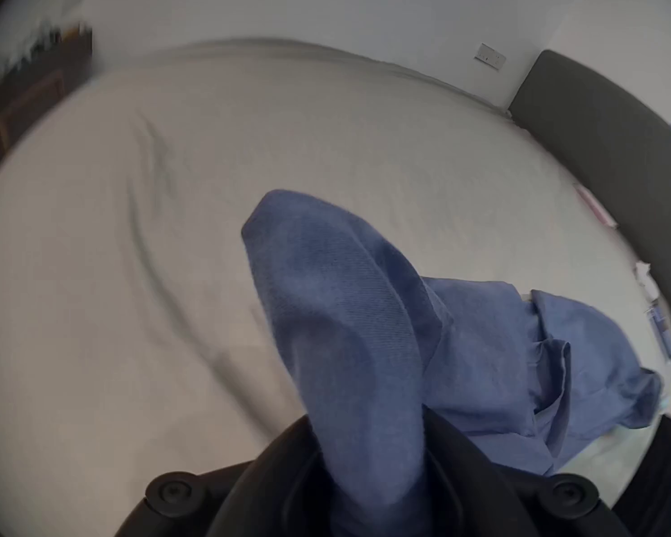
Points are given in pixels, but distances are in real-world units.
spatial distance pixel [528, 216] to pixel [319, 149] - 0.35 meters
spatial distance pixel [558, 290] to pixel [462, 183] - 0.21 meters
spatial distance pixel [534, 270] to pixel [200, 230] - 0.37 meters
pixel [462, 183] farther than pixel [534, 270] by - 0.08 meters
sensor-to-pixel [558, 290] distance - 0.25 meters
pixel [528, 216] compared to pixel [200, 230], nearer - pixel [200, 230]
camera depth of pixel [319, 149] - 0.31 meters
